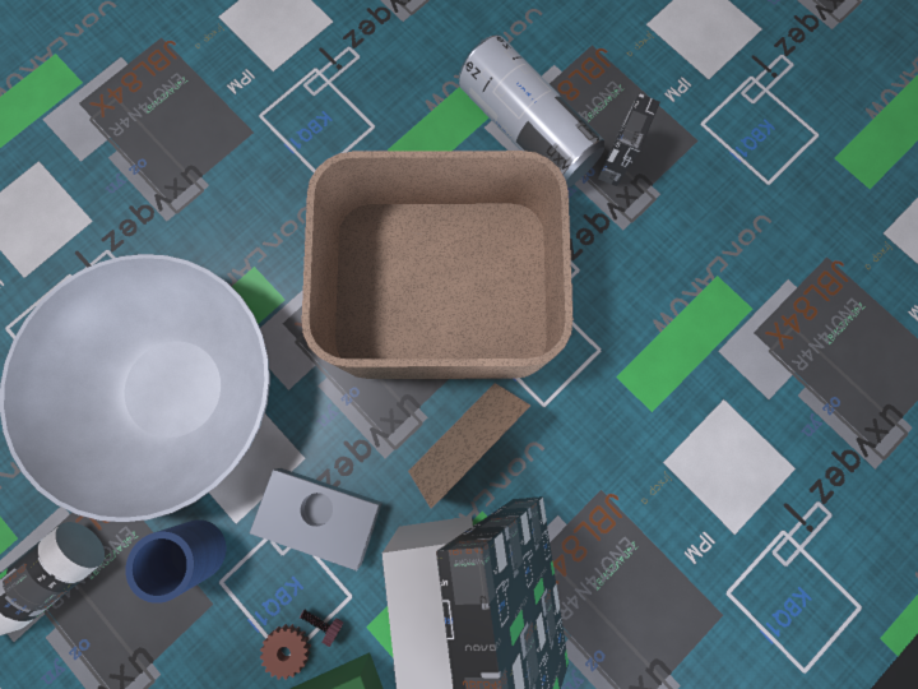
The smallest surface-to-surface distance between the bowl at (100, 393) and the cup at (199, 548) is 10 millimeters.
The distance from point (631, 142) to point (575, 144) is 43 millimeters.
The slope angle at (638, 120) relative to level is 0 deg.
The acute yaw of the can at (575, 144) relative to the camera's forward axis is 41 deg.
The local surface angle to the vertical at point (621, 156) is 0 deg.
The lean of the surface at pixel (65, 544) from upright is 1 deg.
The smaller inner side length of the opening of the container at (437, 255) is 148 millimeters.
